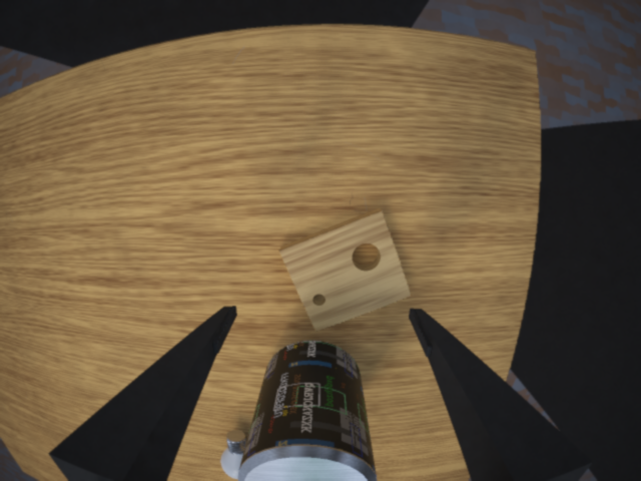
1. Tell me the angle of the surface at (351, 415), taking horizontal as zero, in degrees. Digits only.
90
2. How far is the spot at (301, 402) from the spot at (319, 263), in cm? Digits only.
8.7
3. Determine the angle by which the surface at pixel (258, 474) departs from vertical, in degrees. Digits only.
90
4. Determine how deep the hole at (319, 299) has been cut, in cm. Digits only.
0.8
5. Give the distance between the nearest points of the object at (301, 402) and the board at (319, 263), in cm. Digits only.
1.2
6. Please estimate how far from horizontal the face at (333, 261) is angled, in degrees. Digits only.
0
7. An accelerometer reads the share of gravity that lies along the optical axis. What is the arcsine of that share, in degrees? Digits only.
77
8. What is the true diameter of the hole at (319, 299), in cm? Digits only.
0.8
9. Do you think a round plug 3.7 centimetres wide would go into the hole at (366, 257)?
No
